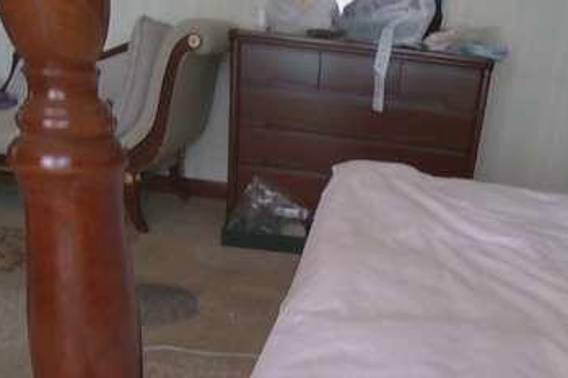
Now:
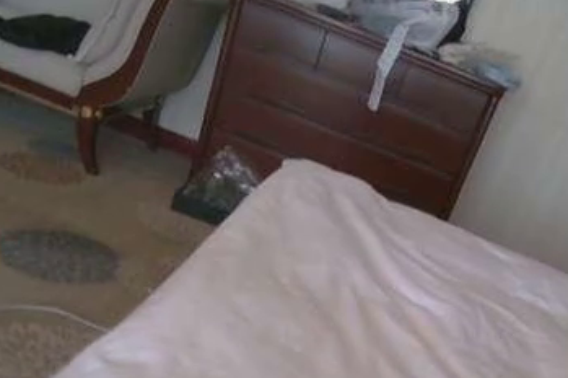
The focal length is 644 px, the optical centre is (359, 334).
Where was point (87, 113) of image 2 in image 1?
[128, 179]
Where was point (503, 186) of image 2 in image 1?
[511, 151]
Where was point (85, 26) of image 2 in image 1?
[109, 104]
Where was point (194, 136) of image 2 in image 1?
[220, 177]
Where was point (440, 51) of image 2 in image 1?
[426, 42]
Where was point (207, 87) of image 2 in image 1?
[224, 130]
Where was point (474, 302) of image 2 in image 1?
[538, 233]
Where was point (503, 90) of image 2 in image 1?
[492, 62]
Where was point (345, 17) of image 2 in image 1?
[333, 34]
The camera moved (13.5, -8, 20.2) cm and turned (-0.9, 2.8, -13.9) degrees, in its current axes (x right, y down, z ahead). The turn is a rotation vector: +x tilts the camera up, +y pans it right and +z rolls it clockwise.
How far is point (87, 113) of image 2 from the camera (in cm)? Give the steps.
Same point in image 1: (128, 179)
Lens distortion: small
Without the rotation = (128, 179) rotated by (0.9, -2.8, 13.9) degrees = (138, 110)
Shift in x = 138 − 87 = 51 px
Pixels from centre = 138 − 359 = -221 px
Depth = (focal length × move right − pixels from centre × move ahead) ÷ shift = (644 × 13.5 − (-221) × 20.2) ÷ 51 = (8694 − (-4464.2)) ÷ 51 = 13158.2 ÷ 51 = 258.0 cm
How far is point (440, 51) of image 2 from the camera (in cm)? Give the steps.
Same point in image 1: (426, 42)
Lens distortion: small
Without the rotation = (426, 42) rotated by (0.9, -2.8, 13.9) degrees = (464, 53)
Shift in x = 464 − 440 = 24 px
Pixels from centre = 464 − 359 = 105 px
Depth = (focal length × move right − pixels from centre × move ahead) ÷ shift = (644 × 13.5 − 105 × 20.2) ÷ 24 = (8694 − 2121) ÷ 24 = 6573 ÷ 24 = 273.9 cm
